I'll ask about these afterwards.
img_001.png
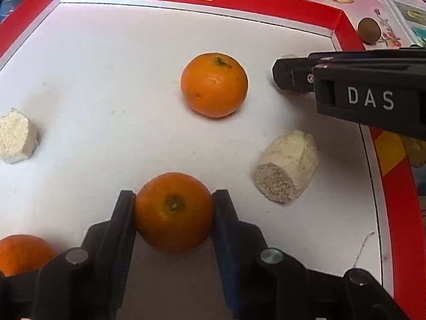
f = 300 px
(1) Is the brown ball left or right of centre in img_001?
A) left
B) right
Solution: B) right
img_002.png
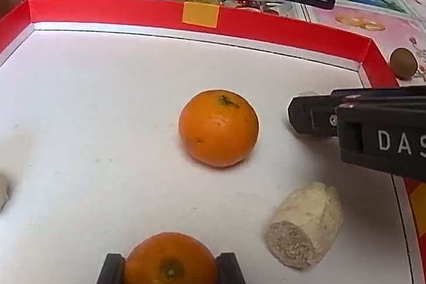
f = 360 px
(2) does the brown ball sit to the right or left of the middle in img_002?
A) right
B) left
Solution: A) right
